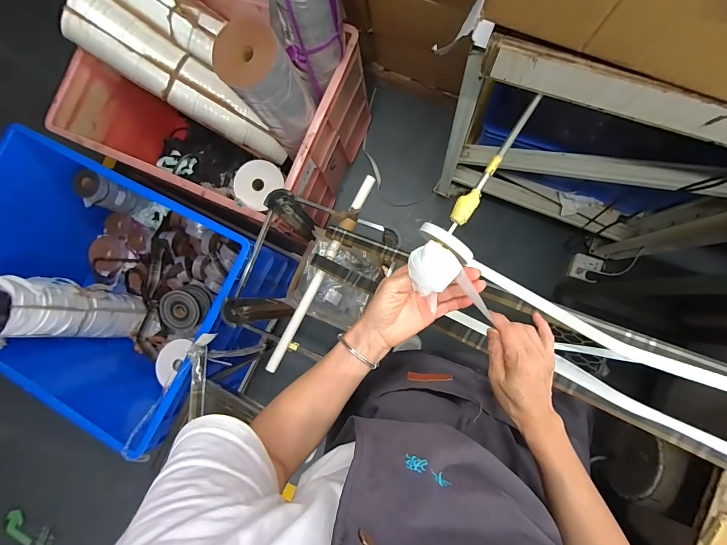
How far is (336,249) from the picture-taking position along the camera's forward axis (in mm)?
809

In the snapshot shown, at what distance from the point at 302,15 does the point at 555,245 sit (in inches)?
42.17

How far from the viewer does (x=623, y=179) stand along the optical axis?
0.709 metres

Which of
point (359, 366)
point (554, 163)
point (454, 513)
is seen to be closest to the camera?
point (454, 513)

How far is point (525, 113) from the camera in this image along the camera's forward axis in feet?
1.625

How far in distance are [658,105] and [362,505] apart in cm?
57.4

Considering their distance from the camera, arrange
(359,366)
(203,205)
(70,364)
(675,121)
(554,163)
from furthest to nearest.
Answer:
(203,205) > (70,364) > (554,163) > (675,121) > (359,366)

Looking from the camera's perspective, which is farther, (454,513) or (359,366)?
(359,366)

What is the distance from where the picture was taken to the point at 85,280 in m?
1.308

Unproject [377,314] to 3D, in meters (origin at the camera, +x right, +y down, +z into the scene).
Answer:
(0.016, 0.046, 0.356)

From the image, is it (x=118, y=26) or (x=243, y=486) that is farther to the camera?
(x=118, y=26)

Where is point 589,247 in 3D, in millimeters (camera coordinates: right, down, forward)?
(786, -87, 1125)

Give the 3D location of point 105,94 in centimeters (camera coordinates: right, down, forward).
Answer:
(-90.0, -62.0, 113.3)

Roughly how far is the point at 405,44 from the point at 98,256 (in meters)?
1.450

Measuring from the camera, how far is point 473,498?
9.56 inches

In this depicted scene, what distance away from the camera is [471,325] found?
48.3cm

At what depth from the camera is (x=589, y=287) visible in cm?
114.9

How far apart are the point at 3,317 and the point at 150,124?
0.890 metres

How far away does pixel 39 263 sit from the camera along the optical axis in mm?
1115

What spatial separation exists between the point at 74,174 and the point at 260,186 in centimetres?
64.7

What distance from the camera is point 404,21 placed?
114.3cm

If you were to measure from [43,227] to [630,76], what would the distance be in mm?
1555
